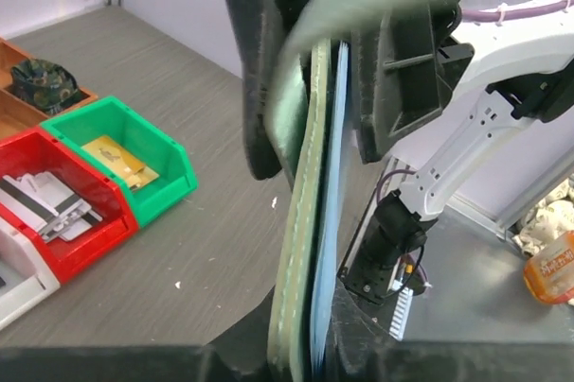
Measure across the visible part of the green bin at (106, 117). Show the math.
Real size ≈ 18.6 cm
Opposite edges: (83, 107), (176, 202)
Size in the image = √((176 - 83)² + (202 - 107)²) = 133 px
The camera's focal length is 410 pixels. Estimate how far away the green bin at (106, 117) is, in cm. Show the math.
Distance from the camera = focal length × real size / size in the image = 410 × 18.6 / 133 = 57.3 cm
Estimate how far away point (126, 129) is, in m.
0.623
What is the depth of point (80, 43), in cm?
77.5
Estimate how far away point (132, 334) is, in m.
0.490
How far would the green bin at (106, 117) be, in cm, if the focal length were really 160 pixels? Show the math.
Distance from the camera = focal length × real size / size in the image = 160 × 18.6 / 133 = 22.4 cm
